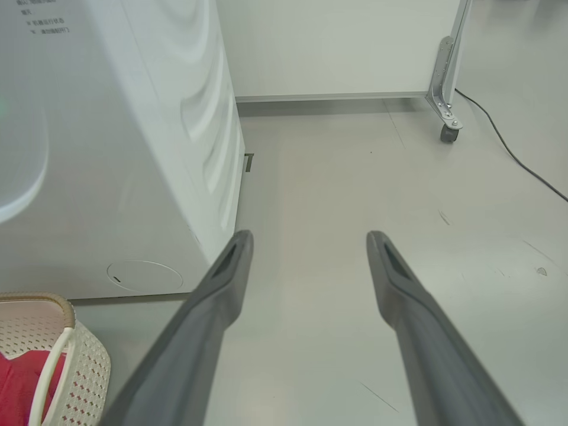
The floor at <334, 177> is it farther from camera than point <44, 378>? yes
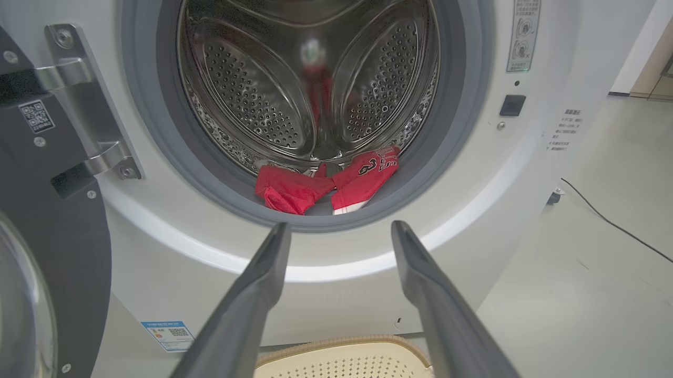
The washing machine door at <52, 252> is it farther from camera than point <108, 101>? no
